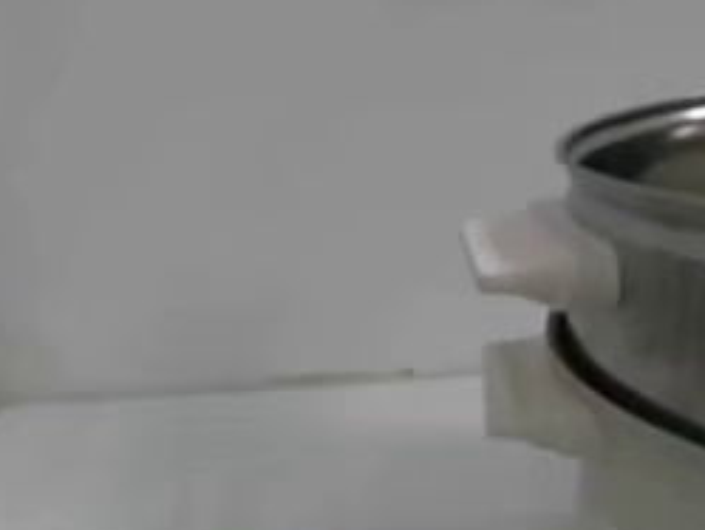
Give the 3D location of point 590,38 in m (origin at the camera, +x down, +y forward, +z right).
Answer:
(-0.148, 0.669, 0.154)

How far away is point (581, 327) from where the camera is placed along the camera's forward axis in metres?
0.343

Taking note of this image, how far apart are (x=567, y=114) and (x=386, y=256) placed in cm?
15.6

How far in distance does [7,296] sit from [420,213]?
1.051 ft

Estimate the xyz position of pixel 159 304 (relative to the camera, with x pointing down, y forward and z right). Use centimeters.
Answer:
(3.0, 70.5, -14.9)

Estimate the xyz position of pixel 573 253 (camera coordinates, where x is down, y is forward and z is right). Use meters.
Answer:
(-0.003, 0.317, 0.070)

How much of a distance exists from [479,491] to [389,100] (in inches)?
10.98

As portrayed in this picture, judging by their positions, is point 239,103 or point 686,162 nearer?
point 686,162

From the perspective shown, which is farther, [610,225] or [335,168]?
[335,168]

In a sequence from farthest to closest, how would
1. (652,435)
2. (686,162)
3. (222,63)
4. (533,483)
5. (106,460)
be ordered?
(222,63)
(106,460)
(533,483)
(686,162)
(652,435)

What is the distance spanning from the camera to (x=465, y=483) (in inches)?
22.14

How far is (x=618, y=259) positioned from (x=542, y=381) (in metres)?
0.069

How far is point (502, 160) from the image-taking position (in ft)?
2.258

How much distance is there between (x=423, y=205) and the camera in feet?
2.275

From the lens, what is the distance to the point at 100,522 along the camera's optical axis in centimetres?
53.1

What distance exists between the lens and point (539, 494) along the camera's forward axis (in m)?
0.548

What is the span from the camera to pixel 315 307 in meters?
0.710

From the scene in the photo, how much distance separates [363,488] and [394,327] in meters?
0.179

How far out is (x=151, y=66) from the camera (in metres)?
0.661

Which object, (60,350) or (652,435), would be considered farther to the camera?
(60,350)

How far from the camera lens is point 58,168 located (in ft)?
2.216

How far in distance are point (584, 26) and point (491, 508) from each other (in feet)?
1.084

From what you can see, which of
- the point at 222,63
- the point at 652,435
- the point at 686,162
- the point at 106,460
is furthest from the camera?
the point at 222,63
